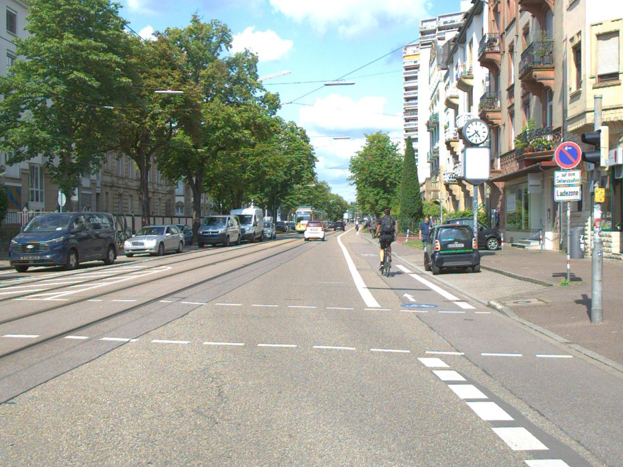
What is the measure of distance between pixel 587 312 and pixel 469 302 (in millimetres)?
2783

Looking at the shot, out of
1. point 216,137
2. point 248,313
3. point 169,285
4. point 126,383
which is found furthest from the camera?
point 216,137

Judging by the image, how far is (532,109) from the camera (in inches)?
1310

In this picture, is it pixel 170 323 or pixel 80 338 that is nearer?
pixel 80 338

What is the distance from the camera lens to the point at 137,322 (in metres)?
10.2

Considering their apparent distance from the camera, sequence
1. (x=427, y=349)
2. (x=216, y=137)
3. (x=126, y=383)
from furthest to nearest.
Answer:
1. (x=216, y=137)
2. (x=427, y=349)
3. (x=126, y=383)

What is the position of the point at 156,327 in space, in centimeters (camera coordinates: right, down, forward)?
(-224, 129, 978)

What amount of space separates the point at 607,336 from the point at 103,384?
6.53 meters

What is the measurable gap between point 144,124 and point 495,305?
32170mm

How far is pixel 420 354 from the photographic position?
787 cm

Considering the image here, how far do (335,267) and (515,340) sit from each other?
13.9 m

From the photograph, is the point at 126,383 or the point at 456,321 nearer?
the point at 126,383

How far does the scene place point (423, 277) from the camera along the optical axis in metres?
19.5

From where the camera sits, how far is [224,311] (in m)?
11.6

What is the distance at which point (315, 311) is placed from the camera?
11539 millimetres

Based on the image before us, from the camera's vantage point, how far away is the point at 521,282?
1641 centimetres

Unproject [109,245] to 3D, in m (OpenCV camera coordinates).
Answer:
(-7.68, 0.45, 25.72)

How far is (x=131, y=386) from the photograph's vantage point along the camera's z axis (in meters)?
6.24

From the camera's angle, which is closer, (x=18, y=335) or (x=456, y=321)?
(x=18, y=335)

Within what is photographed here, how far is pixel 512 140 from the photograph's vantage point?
3854cm

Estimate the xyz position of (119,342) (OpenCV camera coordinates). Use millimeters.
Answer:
(-2411, 1301, 8512)

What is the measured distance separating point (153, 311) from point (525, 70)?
79.2ft

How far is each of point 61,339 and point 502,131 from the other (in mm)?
35677
